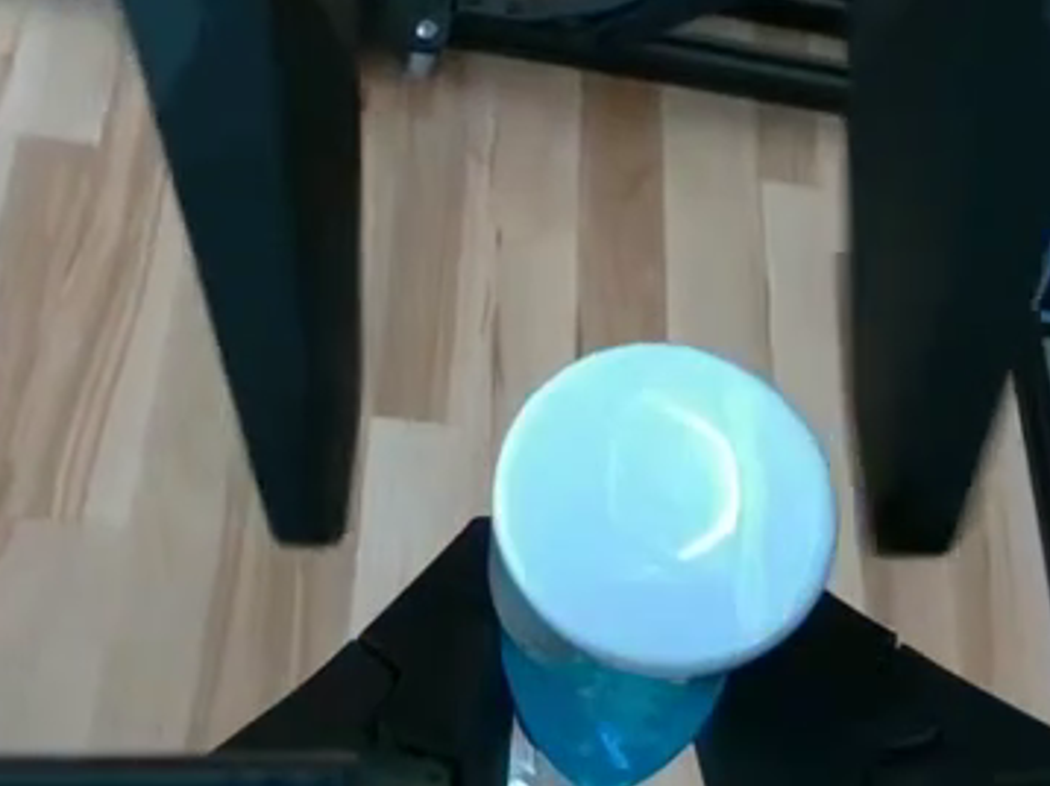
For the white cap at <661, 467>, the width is 23 mm.
